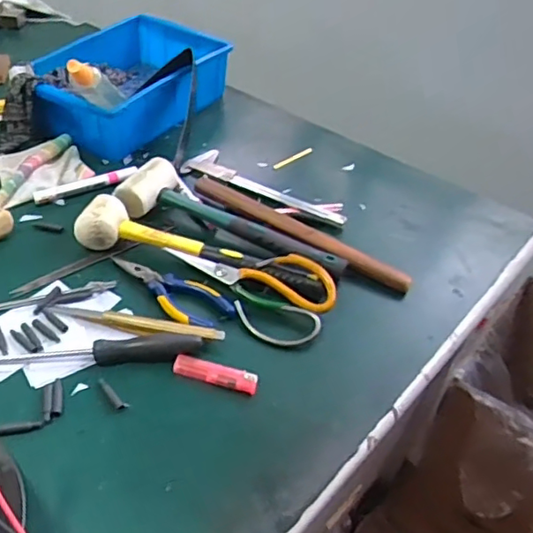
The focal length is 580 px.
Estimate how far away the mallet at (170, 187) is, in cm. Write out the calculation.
Edges: (113, 194), (346, 263)
Real size across the view ≈ 28.8 cm
Size in pixels = √((346 - 113)² + (263 - 194)²) = 243 px
Depth = focal length · real size / size in pixels = 580 · 28.8 / 243 = 68.7 cm
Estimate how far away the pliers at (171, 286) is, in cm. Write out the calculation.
Edges: (114, 263), (228, 300)
Real size across the view ≈ 12.9 cm
Size in pixels = √((228 - 114)² + (300 - 263)²) = 120 px
Depth = focal length · real size / size in pixels = 580 · 12.9 / 120 = 62.4 cm
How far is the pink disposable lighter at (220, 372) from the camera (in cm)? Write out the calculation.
Edges: (174, 361), (257, 386)
Real size across the view ≈ 8.2 cm
Size in pixels = √((257 - 174)² + (386 - 361)²) = 87 px
Depth = focal length · real size / size in pixels = 580 · 8.2 / 87 = 54.7 cm
